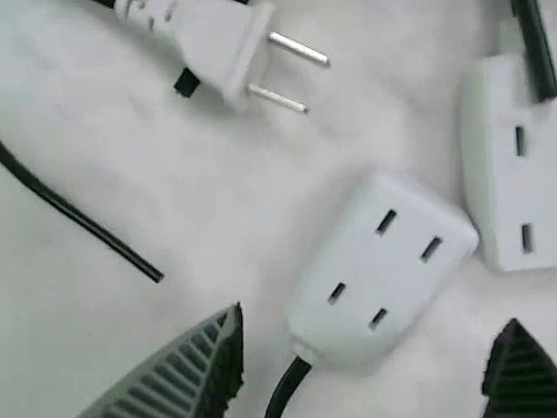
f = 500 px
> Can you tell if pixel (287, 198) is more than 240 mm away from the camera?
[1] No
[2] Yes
[1]
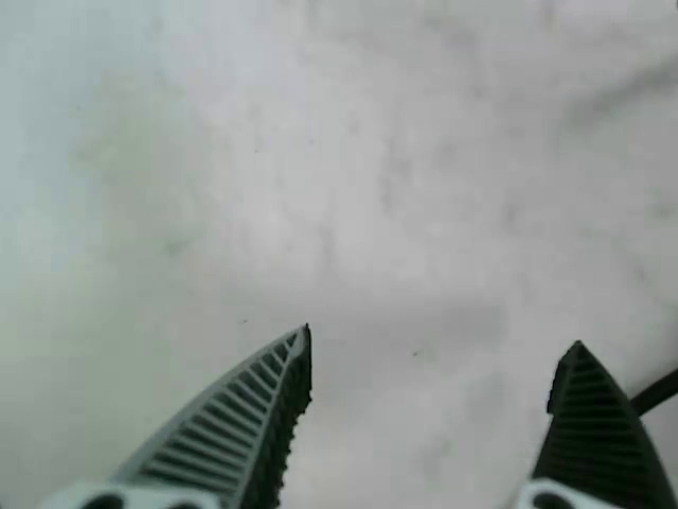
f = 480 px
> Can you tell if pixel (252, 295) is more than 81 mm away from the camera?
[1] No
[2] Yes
[2]
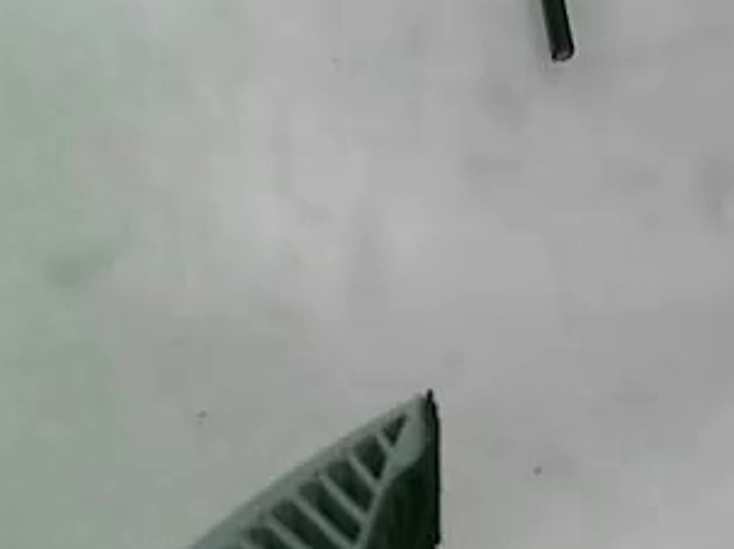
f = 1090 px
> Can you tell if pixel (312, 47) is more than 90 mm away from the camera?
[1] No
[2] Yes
[2]
